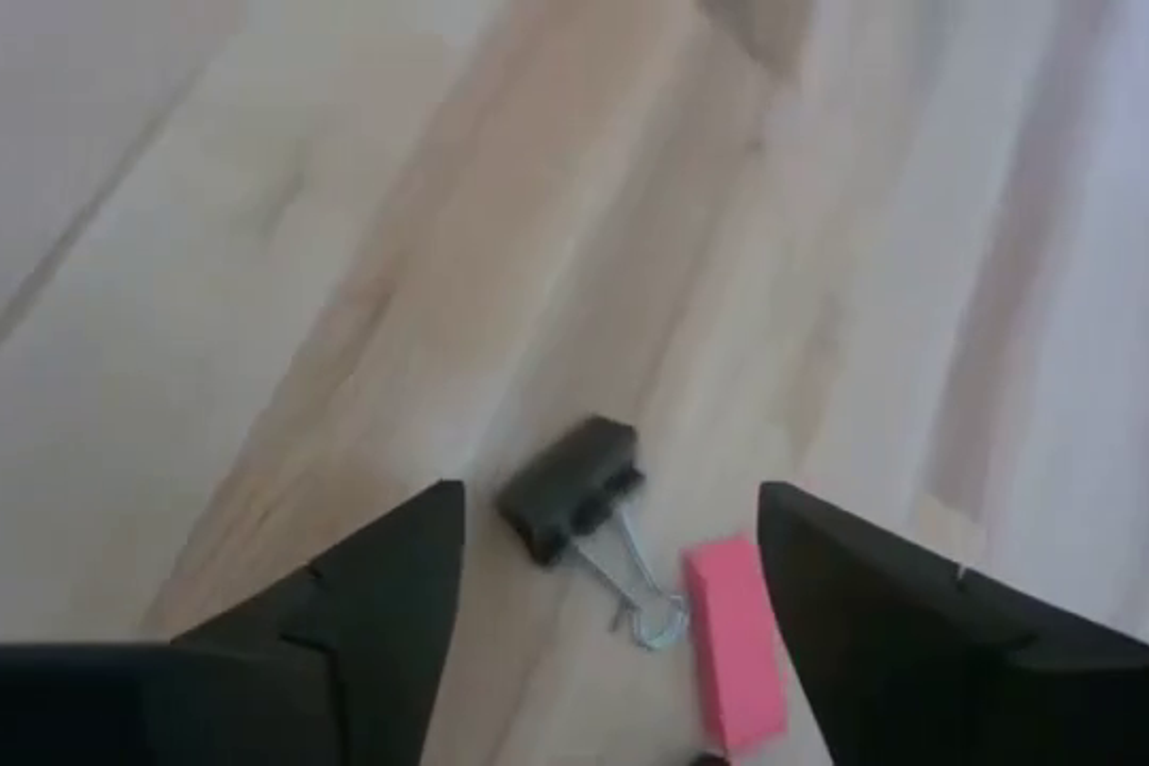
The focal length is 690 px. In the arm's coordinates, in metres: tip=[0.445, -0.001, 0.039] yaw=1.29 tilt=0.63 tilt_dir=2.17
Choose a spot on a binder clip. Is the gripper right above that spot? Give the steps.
Binder clip: pixel (573, 484)
Where the gripper would land: (498, 488)
Gap right in the image ≈ 0.016 m
Gap up in the image ≈ 0.002 m
Image right, in the arm's axes = (cos(yaw), sin(yaw)) = (cos(1.29), sin(1.29)) = (0.277, 0.961)
Image up, in the arm's axes = (-sin(yaw), cos(yaw)) = (-0.961, 0.277)
Move = gap right × image right + gap up × image up = 0.016 × (0.277, 0.961) + 0.002 × (-0.961, 0.277) = (0.003, 0.016) m
New position = tip + move = (0.445, -0.001) + (0.003, 0.016) = (0.448, 0.015) m
Length of the move = √(0.003² + 0.016²) = 0.016 m
Lined up (within 0.02 m)? 0.016 < 0.02, so yes
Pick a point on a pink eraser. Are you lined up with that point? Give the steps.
Pink eraser: pixel (735, 613)
Where the gripper would land: (498, 488)
Gap right in the image ≈ 0.065 m
Gap up in the image ≈ -0.032 m
Image right, in the arm's axes = (cos(yaw), sin(yaw)) = (cos(1.29), sin(1.29)) = (0.277, 0.961)
Image up, in the arm's axes = (-sin(yaw), cos(yaw)) = (-0.961, 0.277)
Move = gap right × image right + gap up × image up = 0.065 × (0.277, 0.961) + (-0.032) × (-0.961, 0.277) = (0.049, 0.054) m
New position = tip + move = (0.445, -0.001) + (0.049, 0.054) = (0.494, 0.053) m
Length of the move = √(0.049² + 0.054²) = 0.073 m
Lined up (within 0.02 m)? 0.073 ≥ 0.02, so no
